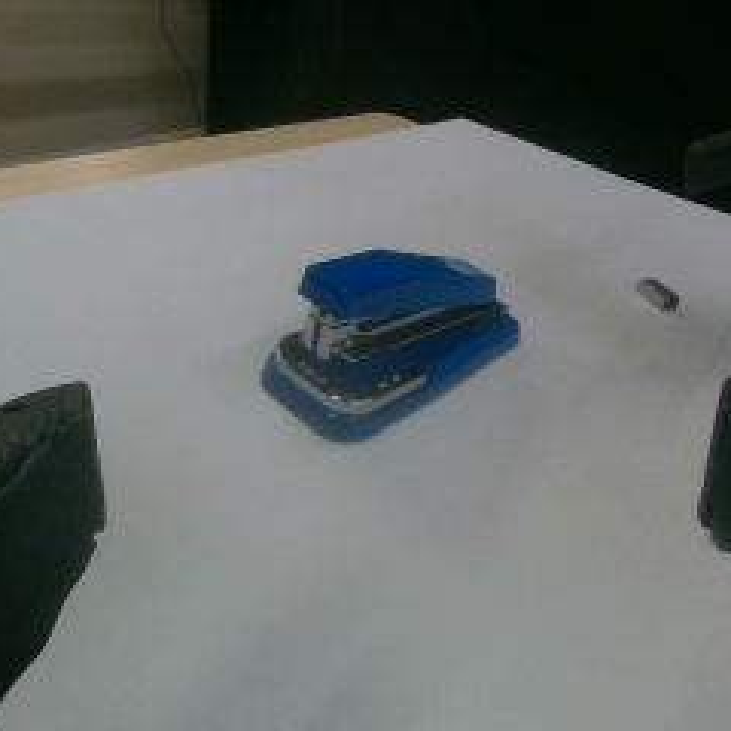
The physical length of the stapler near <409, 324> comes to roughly eleven centimetres.
